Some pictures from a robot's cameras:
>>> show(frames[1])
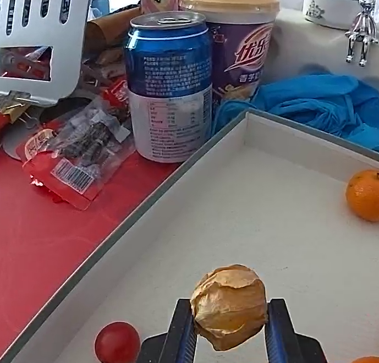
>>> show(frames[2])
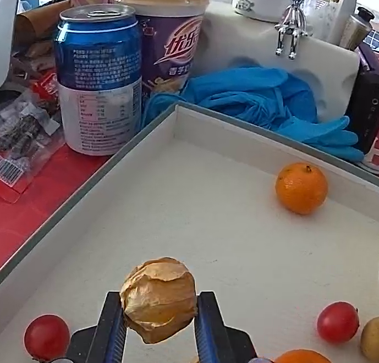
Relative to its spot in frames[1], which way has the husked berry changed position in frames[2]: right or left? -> Left
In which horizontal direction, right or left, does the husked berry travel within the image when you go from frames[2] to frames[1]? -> Right
